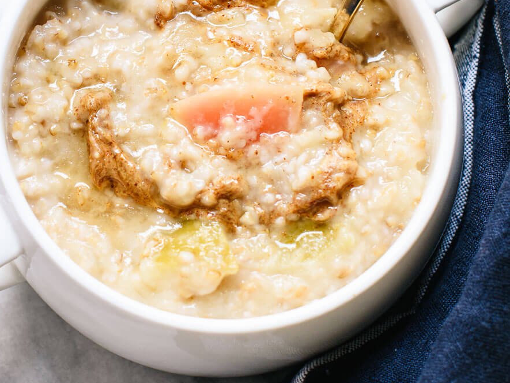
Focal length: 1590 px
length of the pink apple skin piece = 1.4 in.
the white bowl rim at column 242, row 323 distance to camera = 16.0 in.
